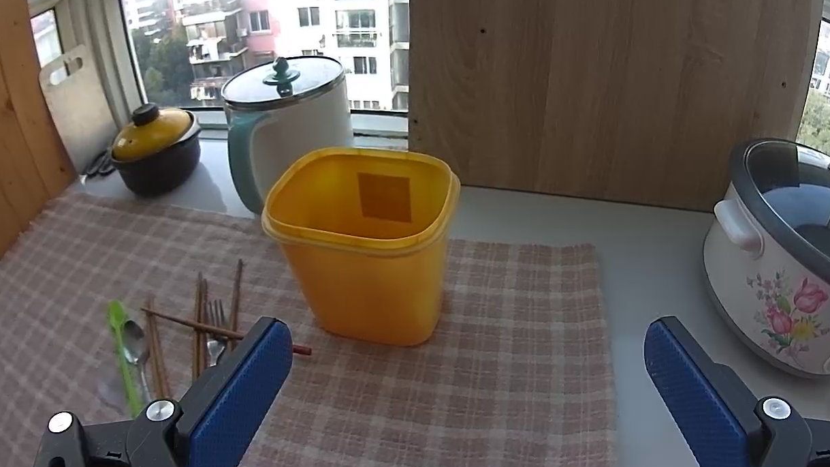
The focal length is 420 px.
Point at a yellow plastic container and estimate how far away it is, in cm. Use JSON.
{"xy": [358, 220], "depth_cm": 39.7}
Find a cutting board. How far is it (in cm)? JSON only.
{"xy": [600, 35], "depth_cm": 45.3}
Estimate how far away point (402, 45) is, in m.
0.614
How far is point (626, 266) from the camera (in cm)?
45.2
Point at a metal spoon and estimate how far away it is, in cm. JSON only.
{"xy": [135, 340], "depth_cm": 31.7}
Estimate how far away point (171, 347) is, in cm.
32.6
